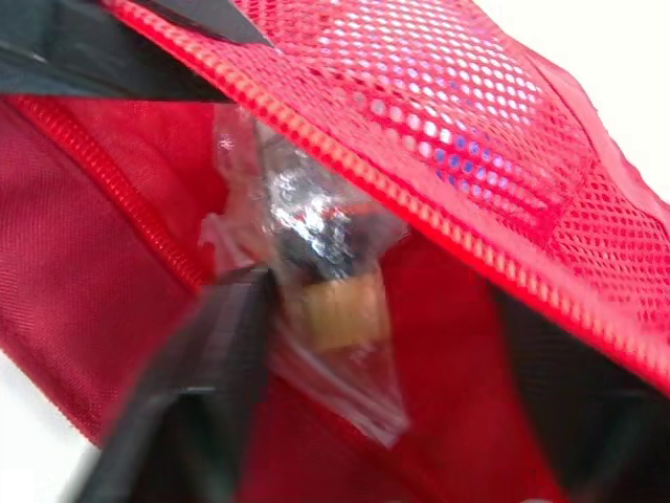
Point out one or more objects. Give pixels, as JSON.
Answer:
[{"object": "clear packet", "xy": [325, 283]}]

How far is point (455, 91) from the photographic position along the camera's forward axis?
0.306 feet

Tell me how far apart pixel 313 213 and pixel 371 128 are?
0.076 ft

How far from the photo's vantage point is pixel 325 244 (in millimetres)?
90

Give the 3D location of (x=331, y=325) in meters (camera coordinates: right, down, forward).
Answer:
(-0.001, 0.017, 0.092)

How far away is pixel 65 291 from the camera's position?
97 mm

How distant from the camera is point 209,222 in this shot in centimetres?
10.6

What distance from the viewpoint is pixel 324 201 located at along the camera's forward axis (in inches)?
3.48

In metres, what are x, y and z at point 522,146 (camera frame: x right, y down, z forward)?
(0.046, -0.026, 0.100)

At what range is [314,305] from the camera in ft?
0.30

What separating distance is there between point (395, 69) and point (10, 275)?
9.8cm

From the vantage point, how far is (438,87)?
9.0 centimetres

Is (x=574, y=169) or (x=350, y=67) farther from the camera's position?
(x=574, y=169)

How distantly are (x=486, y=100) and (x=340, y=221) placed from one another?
4.8 centimetres

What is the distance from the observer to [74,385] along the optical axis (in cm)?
9.2

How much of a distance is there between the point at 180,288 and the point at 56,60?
6.3cm

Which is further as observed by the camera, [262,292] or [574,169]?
[574,169]
